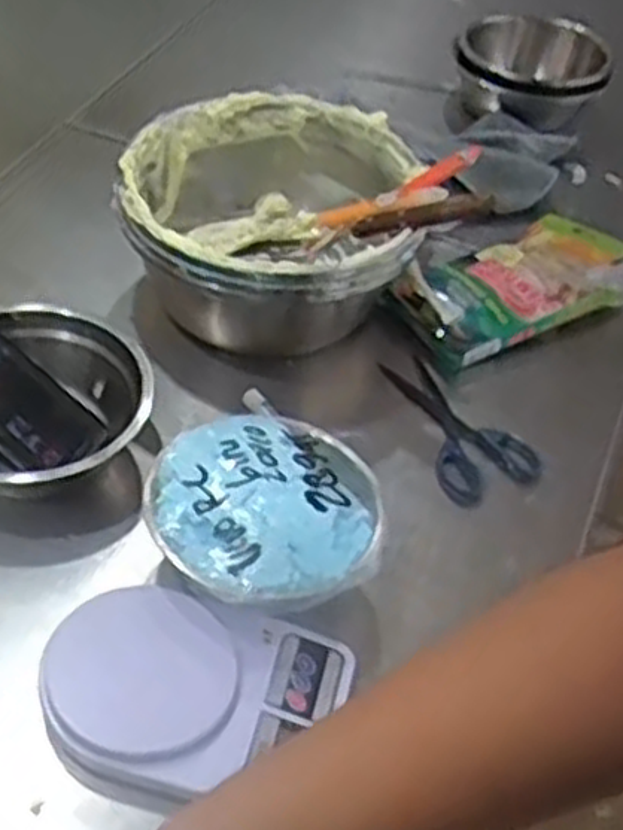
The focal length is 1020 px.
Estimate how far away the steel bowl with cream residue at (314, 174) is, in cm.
94.0
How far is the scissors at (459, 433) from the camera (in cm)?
88.6
